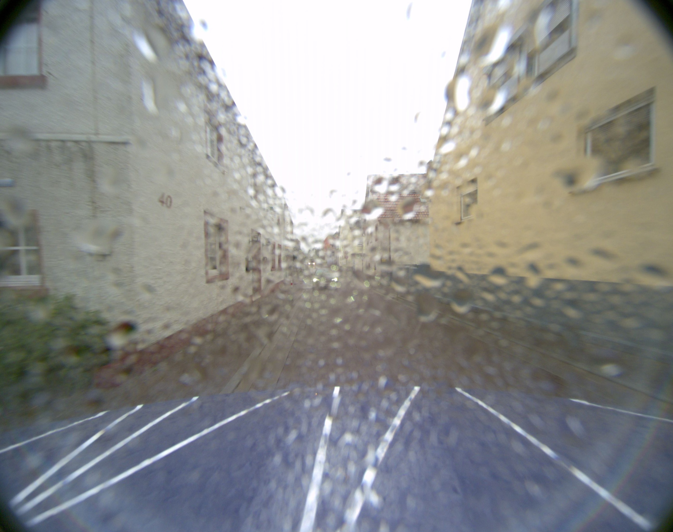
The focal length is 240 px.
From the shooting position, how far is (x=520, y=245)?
18.0 ft

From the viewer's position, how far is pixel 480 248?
22.2 feet

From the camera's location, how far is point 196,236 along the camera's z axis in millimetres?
4918

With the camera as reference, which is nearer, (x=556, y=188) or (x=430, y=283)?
(x=556, y=188)

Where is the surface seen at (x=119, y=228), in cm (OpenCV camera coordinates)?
(-286, -53, 310)

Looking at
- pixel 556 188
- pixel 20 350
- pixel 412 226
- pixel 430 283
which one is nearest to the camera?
pixel 20 350

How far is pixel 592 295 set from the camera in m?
4.14

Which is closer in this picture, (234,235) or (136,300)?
(136,300)

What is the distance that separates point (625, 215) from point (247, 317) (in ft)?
28.2

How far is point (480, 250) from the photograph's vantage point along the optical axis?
6.76 metres

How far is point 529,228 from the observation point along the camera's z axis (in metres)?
5.23

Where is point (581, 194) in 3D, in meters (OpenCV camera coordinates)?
(4.35, -1.32, 4.22)

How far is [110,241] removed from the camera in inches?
123

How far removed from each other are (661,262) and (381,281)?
51.2 ft

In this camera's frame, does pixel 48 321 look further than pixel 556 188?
No

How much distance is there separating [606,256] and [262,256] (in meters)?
10.1

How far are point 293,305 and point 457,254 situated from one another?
6.62 metres

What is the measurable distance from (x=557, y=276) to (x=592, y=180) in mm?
1779

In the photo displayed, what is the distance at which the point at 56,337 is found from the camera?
2.78 metres

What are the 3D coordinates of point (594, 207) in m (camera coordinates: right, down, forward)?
(4.37, -1.04, 4.01)

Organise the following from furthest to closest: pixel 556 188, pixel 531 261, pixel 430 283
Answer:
pixel 430 283 → pixel 531 261 → pixel 556 188

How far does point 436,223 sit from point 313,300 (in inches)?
259

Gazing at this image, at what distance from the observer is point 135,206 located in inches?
131
